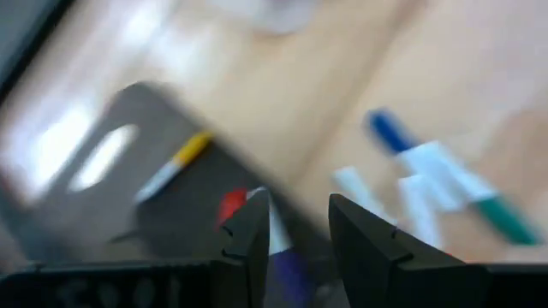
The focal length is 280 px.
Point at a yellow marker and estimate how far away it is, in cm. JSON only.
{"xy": [175, 162], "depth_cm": 25.3}
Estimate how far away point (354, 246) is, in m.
0.080
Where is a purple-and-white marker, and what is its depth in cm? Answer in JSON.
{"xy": [282, 256], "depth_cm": 21.7}
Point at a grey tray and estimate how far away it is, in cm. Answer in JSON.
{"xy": [184, 218], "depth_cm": 24.6}
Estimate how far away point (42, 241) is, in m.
0.281
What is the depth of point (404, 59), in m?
0.218
